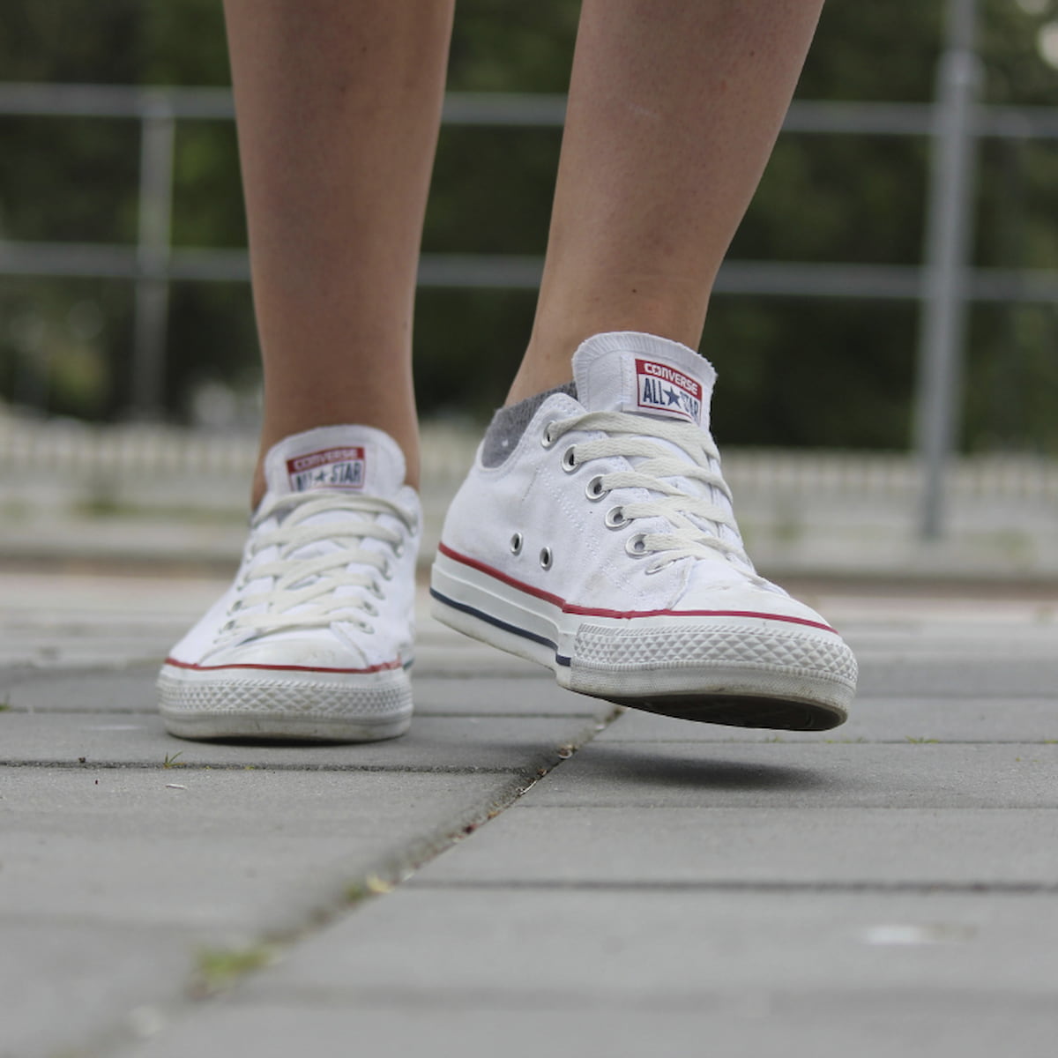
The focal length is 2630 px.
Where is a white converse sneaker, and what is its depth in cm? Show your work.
Pixel: (630, 551)
Edges: (501, 412), (793, 729)
Span in pixels = √((793 − 501)² + (729 − 412)²) = 431 px
Actual span ≈ 18.3 cm
Distance = focal length × actual span / span in pixels = 2630 × 18.3 / 431 = 111.7 cm
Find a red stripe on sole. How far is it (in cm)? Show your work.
Pixel: (618, 612)
Edges: (437, 548), (834, 634)
Span in pixels = √((834 − 437)² + (634 − 548)²) = 406 px
Actual span ≈ 17.5 cm
Distance = focal length × actual span / span in pixels = 2630 × 17.5 / 406 = 113.4 cm
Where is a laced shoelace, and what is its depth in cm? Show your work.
Pixel: (659, 483)
Edges: (572, 416), (763, 578)
Span in pixels = √((763 − 572)² + (578 − 416)²) = 250 px
Actual span ≈ 10.6 cm
Distance = focal length × actual span / span in pixels = 2630 × 10.6 / 250 = 111.5 cm
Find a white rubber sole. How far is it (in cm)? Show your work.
Pixel: (662, 656)
Edges: (434, 605), (853, 694)
Span in pixels = √((853 − 434)² + (694 − 605)²) = 428 px
Actual span ≈ 17.0 cm
Distance = focal length × actual span / span in pixels = 2630 × 17.0 / 428 = 104.5 cm
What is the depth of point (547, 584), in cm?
113.0
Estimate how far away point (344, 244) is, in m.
1.245
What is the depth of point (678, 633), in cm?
103.5
